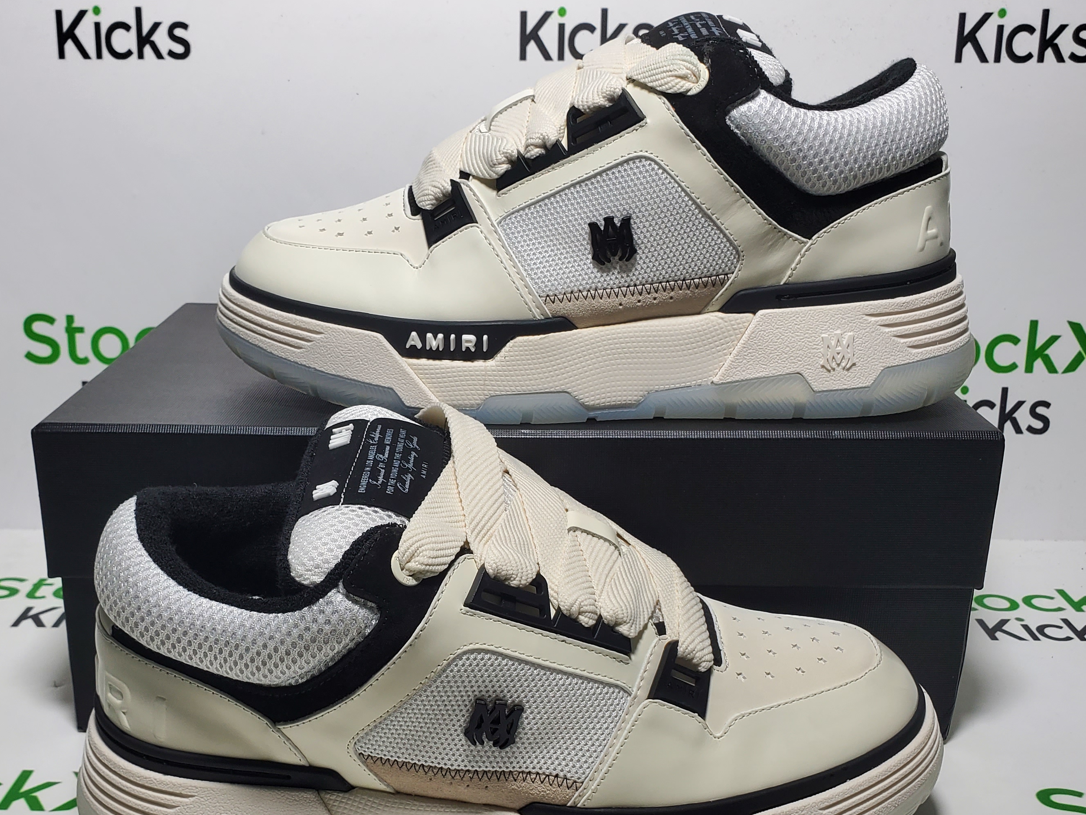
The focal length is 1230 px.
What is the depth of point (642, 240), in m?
0.429
